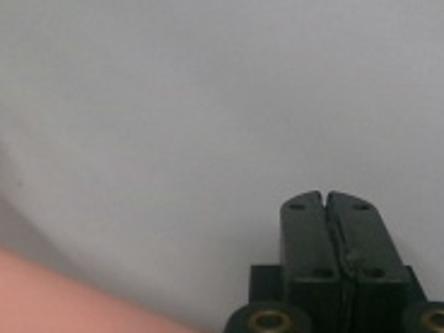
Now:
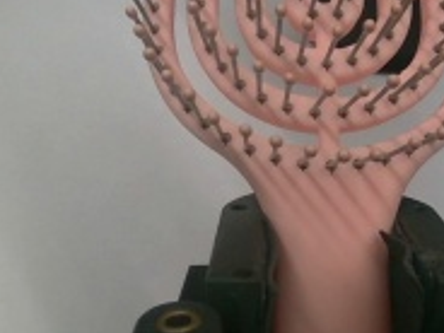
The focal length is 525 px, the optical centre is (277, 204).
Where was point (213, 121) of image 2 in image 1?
moved
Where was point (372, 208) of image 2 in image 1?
moved
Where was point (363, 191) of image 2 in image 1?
moved
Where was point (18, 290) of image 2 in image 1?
out of view
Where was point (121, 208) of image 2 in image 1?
out of view
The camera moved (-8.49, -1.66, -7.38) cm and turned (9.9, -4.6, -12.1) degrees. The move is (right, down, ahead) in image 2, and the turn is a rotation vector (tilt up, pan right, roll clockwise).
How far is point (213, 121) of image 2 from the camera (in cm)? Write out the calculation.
Same point in image 1: it moved, so can't triangulate
Depth ≈ 8.6 cm
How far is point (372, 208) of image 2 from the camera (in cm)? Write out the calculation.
Same point in image 1: it moved, so can't triangulate
Depth ≈ 8.6 cm
